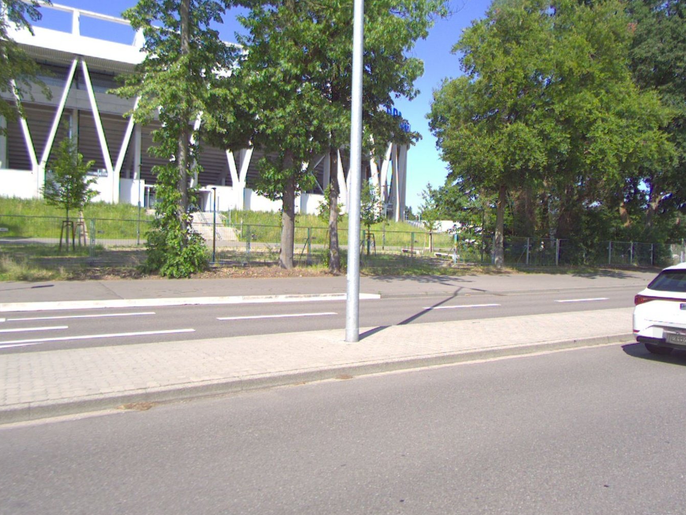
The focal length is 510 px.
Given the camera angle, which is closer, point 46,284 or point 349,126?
point 349,126

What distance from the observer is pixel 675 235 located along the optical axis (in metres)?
50.6

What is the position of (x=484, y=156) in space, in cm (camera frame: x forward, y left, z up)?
(2681, -730, 505)

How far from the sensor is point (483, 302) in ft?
49.8

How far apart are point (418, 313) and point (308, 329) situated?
4445mm

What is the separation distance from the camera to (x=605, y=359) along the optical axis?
743 cm

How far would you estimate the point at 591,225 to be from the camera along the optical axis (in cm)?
4059

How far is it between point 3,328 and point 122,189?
188 ft

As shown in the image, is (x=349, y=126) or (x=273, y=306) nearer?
(x=349, y=126)

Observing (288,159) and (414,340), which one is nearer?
(414,340)

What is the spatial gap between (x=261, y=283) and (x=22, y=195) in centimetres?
4640

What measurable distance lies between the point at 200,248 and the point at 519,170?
670 inches

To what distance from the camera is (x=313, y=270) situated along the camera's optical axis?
2192 cm

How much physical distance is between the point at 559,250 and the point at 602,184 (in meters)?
6.25

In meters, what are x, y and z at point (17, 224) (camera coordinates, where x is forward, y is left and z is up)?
(45.09, 30.35, 2.95)

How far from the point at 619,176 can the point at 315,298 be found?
2699cm

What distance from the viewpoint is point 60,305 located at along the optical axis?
11.6 meters

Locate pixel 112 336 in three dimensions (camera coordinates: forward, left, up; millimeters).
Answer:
(8048, 3779, -1239)

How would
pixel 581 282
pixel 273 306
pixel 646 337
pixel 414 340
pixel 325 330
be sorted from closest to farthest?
pixel 646 337, pixel 414 340, pixel 325 330, pixel 273 306, pixel 581 282

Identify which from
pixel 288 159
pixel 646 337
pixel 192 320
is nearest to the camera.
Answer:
pixel 646 337

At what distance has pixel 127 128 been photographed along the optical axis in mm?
59745

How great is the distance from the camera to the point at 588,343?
8682 mm

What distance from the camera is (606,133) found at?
24185 mm
